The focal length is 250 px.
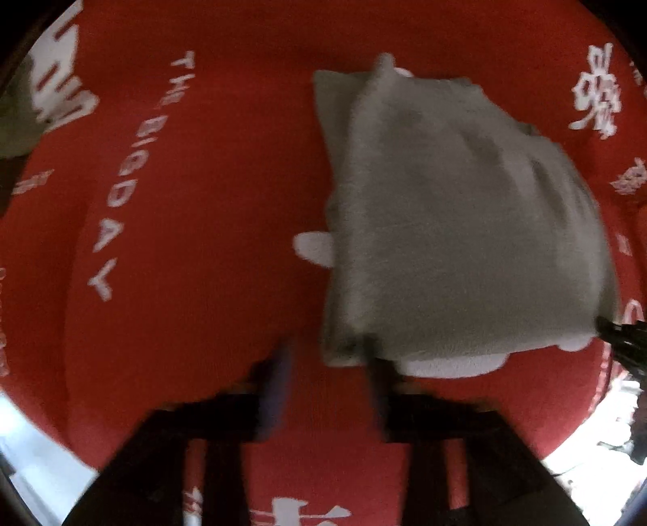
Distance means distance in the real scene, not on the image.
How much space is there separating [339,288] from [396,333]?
0.040m

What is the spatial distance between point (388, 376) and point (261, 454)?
0.383 feet

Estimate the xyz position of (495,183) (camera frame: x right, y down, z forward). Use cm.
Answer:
(14.1, -7.7, 16.3)

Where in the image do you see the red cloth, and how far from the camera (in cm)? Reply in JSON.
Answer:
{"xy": [201, 182], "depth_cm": 16.3}

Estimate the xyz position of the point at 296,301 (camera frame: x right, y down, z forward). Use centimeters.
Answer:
(-1.8, 1.5, 14.8)

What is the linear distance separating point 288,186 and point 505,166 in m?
0.198

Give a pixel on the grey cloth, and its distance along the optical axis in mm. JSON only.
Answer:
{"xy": [457, 226], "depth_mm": 146}

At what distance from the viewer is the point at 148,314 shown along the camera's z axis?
14.0 centimetres

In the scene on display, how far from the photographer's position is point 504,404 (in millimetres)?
146

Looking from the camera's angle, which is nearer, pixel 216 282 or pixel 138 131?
pixel 216 282

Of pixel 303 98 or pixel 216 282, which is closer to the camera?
pixel 216 282

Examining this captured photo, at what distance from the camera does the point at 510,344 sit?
0.134 meters

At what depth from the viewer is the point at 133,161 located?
167mm

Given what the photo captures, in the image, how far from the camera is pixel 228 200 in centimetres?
16.0

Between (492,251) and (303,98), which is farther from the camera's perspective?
(303,98)

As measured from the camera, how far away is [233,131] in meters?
0.176

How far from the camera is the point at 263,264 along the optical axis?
151 mm

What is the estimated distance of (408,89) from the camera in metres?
0.182

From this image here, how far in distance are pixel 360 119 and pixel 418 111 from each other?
6.6cm
